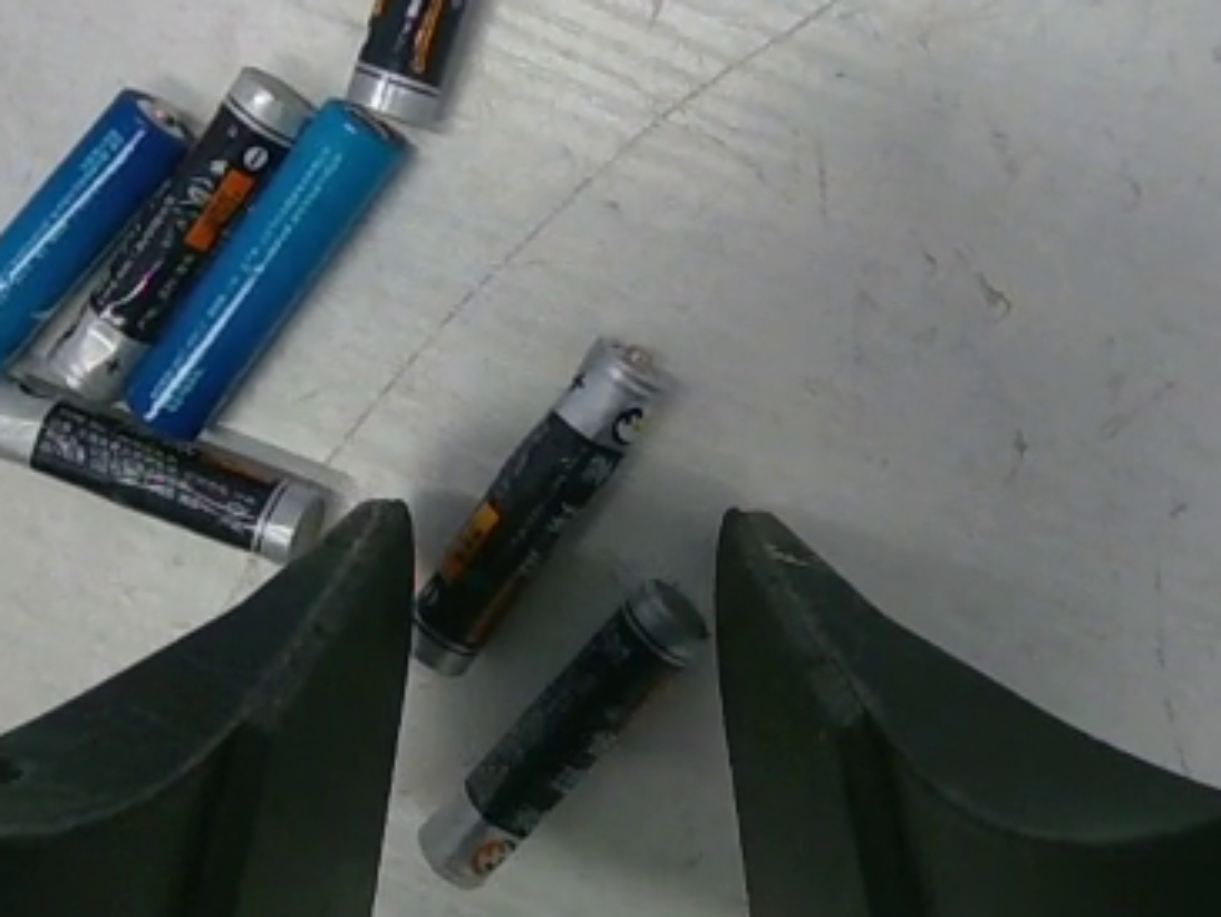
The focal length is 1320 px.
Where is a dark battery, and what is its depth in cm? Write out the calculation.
Location: (653, 637)
Edge pixels: (437, 870), (687, 599)
Size in pixels = sqrt((687 - 437)**2 + (870 - 599)**2) = 369 px
Physical size ~ 4.5 cm
Distance from the camera = focal length * physical size / size in pixels = 1320 * 4.5 / 369 = 16.1 cm
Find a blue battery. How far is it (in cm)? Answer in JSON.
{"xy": [135, 145], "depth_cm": 14.5}
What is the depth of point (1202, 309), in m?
0.140
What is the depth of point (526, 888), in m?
0.161
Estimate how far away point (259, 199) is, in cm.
14.6
